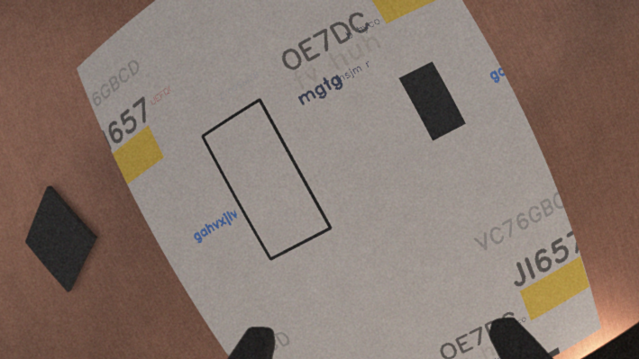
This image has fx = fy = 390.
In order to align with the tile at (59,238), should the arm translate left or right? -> Left.
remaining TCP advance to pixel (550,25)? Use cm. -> 12.2 centimeters.
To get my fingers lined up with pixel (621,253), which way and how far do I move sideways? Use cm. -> 15.5 centimeters right.
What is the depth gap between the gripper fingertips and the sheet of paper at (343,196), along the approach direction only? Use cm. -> 11.4 centimeters.
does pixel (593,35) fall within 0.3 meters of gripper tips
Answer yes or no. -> Yes.
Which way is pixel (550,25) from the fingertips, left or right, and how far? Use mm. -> 101 millimeters right.
